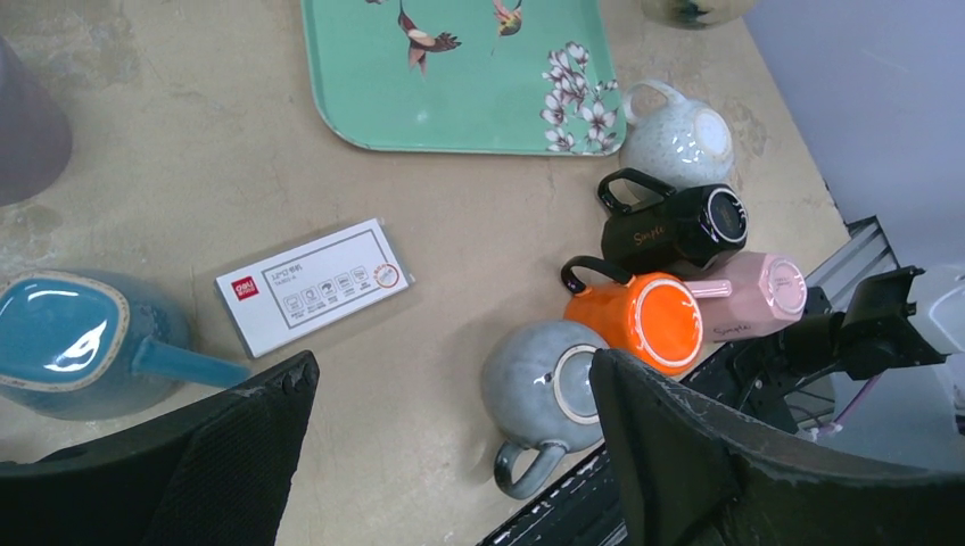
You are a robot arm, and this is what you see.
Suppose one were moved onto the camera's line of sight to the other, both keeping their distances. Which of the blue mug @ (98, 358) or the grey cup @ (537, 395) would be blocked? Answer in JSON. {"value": "the grey cup"}
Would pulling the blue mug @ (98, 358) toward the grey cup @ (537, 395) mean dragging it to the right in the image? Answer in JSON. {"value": "yes"}
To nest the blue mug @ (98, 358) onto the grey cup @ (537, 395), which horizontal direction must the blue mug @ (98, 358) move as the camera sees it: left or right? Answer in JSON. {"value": "right"}
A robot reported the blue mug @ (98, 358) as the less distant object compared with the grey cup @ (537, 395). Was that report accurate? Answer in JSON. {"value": "yes"}
